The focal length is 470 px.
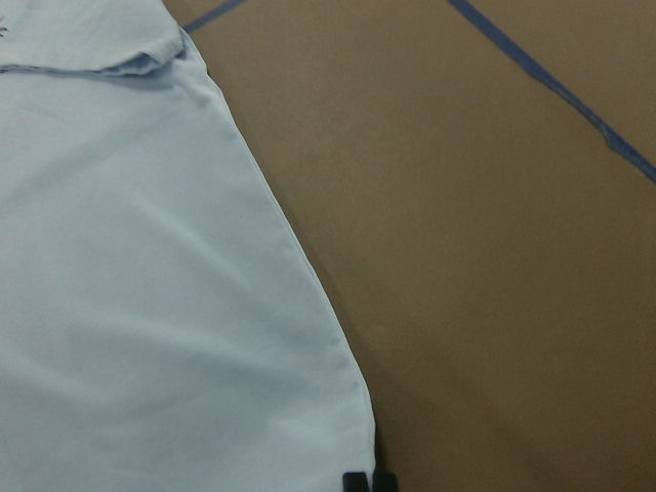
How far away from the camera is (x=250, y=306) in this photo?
25.6 cm

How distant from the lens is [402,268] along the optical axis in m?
0.252

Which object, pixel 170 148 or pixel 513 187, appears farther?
pixel 170 148

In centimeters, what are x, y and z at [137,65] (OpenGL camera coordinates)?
(-13.9, 13.1, -34.5)

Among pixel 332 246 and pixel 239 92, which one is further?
pixel 239 92

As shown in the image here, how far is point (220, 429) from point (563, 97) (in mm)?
264

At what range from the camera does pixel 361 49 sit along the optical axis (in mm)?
321

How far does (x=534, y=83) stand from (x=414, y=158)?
3.41 inches

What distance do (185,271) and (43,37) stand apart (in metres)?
0.261

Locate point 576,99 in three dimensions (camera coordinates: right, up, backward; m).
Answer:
(0.144, 0.084, -0.275)

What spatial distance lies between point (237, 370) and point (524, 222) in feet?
0.554

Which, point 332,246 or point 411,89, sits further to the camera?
point 411,89

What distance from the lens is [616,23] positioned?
0.958ft

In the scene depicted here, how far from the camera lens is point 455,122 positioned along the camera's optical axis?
284 millimetres

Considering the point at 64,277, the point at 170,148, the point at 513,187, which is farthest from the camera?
the point at 170,148

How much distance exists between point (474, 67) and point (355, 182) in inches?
4.27

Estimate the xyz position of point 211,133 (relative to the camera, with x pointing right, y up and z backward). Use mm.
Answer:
(-77, 73, -311)

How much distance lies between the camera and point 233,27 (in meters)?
0.353

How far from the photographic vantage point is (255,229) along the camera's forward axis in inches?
10.85

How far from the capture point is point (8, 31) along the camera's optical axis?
0.397 meters

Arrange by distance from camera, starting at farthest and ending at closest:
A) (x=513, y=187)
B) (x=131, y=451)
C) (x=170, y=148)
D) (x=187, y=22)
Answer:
(x=187, y=22)
(x=170, y=148)
(x=513, y=187)
(x=131, y=451)

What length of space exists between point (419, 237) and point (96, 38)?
0.987 ft

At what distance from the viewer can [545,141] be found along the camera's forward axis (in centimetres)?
26.8
